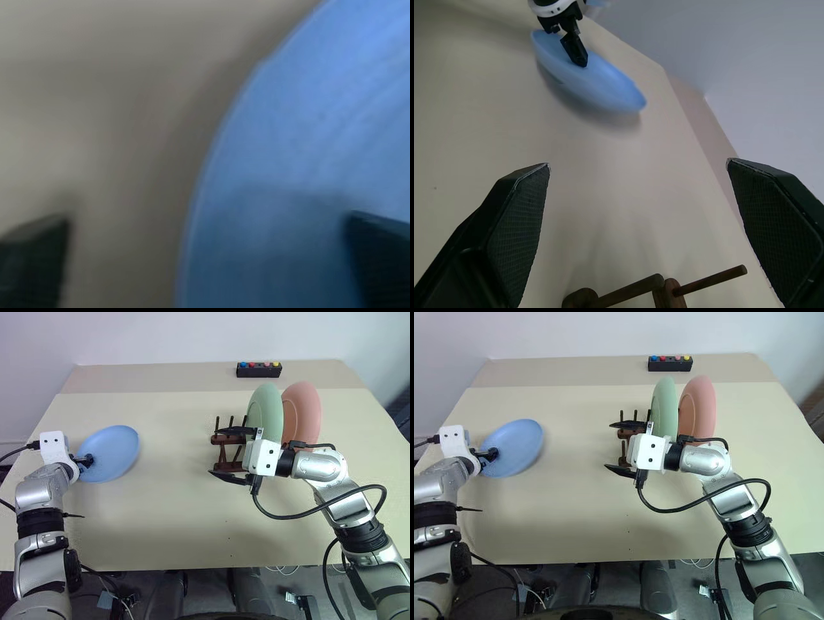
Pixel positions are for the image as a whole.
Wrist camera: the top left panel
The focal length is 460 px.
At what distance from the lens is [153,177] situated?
110 mm

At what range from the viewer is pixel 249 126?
0.10 m

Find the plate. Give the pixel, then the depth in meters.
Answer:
(350, 163), 0.110 meters

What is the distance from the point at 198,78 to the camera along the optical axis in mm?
124

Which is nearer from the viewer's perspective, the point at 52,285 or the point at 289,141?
the point at 52,285

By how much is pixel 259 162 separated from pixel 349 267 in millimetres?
31

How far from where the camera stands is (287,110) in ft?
0.35

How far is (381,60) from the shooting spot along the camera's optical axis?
0.383ft

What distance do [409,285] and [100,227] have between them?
0.06 m

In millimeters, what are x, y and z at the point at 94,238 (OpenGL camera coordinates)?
(-25, -19, -101)

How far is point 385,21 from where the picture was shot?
117mm

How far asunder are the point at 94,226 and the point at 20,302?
0.04 metres

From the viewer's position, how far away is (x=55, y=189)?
10.8 cm

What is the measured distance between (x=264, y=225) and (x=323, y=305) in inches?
0.84

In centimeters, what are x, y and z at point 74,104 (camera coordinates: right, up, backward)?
(-3.5, 1.3, -12.0)

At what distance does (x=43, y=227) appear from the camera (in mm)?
86

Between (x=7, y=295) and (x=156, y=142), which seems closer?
(x=7, y=295)
